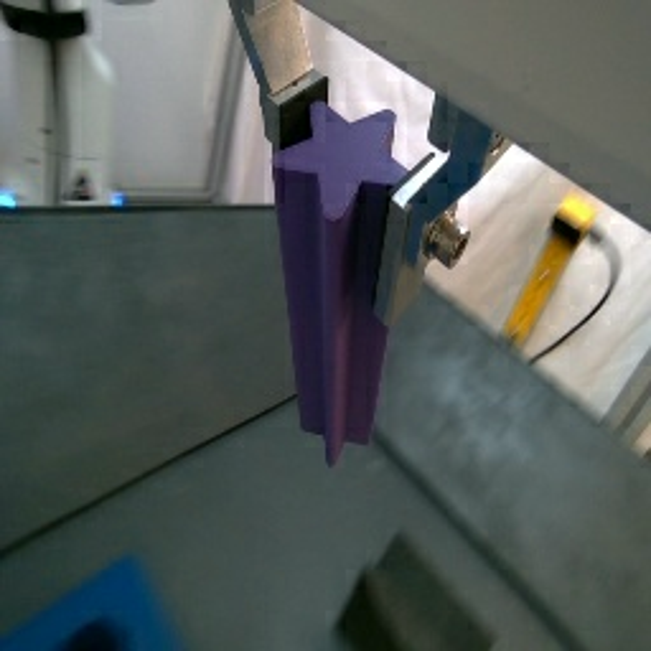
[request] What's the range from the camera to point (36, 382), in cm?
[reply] Close to 34.8 cm.
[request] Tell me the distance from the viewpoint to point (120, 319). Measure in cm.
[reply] Roughly 40.9 cm.
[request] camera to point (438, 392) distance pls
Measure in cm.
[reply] Around 59.3 cm.
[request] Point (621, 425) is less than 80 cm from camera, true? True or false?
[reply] True
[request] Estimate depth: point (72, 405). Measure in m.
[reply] About 0.368 m.
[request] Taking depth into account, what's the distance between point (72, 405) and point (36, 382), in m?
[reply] I'd say 0.033 m.
